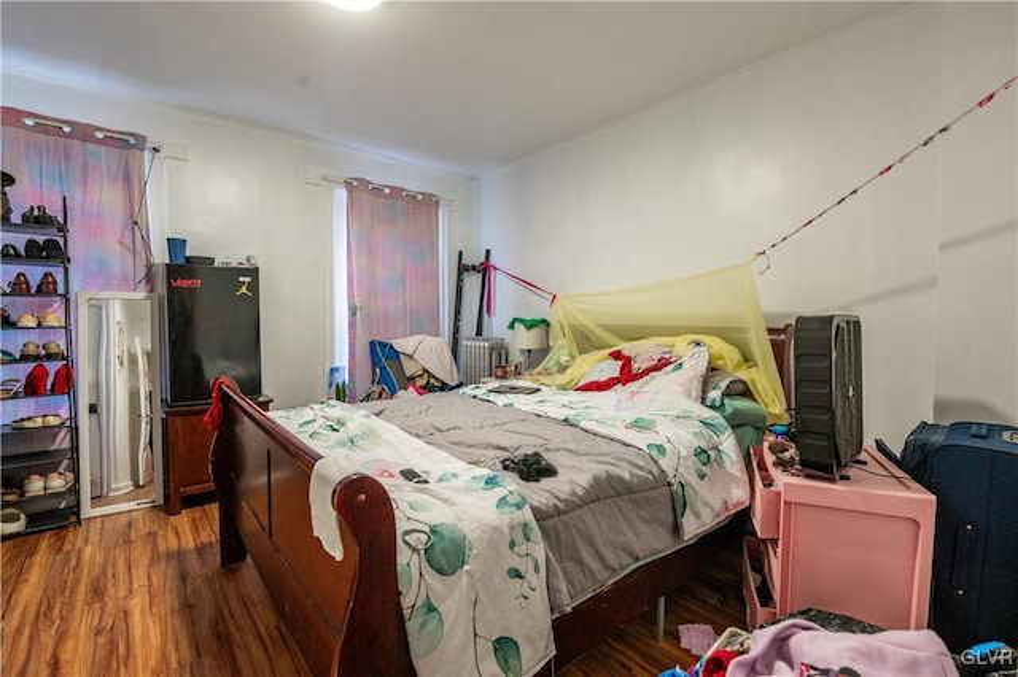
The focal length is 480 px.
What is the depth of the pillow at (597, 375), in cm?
289.0
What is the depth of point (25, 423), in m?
2.631
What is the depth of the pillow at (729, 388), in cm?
246.4
